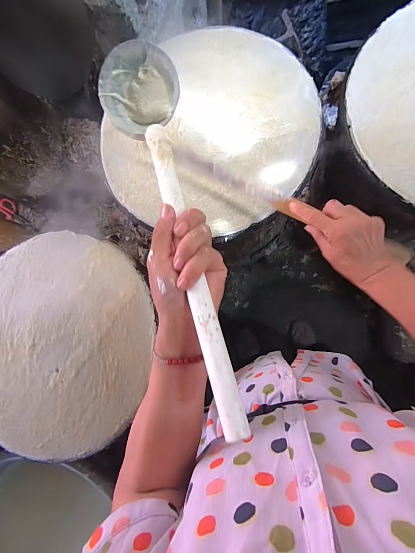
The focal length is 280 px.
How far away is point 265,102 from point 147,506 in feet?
1.85

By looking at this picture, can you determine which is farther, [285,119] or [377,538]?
[285,119]

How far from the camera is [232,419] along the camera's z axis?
0.685ft

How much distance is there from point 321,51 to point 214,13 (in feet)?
1.90

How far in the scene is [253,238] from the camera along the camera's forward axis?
0.62 metres

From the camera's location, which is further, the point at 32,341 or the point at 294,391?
the point at 32,341

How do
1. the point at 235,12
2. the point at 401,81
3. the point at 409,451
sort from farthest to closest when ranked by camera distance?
1. the point at 235,12
2. the point at 401,81
3. the point at 409,451

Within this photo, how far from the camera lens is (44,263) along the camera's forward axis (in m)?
0.51

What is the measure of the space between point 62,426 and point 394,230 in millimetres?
717

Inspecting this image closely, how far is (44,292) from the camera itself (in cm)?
49.2

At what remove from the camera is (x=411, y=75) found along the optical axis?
42.3 centimetres

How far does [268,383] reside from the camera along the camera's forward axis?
1.272 ft

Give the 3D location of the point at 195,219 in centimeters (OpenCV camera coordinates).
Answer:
(-1.1, -5.2, 25.5)

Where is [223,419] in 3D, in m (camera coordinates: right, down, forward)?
(0.012, 0.108, 0.211)

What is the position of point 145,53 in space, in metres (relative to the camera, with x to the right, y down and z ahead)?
(-0.067, -0.241, 0.301)

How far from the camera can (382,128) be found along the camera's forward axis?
16.92 inches

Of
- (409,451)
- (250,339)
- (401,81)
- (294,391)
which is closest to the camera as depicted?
(409,451)

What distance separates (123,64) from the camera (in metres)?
0.31

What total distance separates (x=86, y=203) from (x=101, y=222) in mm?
123

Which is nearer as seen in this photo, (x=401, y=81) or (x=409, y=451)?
(x=409, y=451)

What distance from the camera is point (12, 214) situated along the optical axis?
4.286ft

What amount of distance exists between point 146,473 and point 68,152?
3.474 ft

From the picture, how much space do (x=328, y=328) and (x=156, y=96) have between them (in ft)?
3.74
